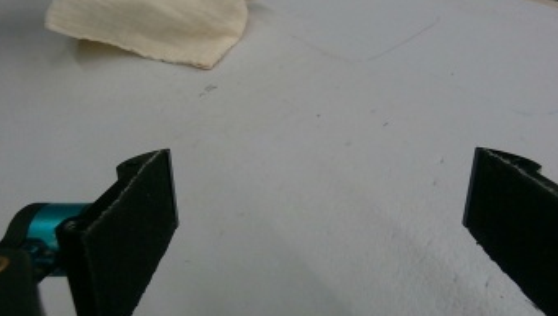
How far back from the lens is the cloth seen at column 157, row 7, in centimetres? About 28.9 cm
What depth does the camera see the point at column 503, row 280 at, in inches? About 6.2 in
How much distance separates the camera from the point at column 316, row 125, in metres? About 0.231 m
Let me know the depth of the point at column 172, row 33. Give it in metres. About 0.298 m
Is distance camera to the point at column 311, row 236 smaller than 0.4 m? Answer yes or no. Yes
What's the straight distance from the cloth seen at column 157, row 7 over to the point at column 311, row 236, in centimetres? About 22.9 cm
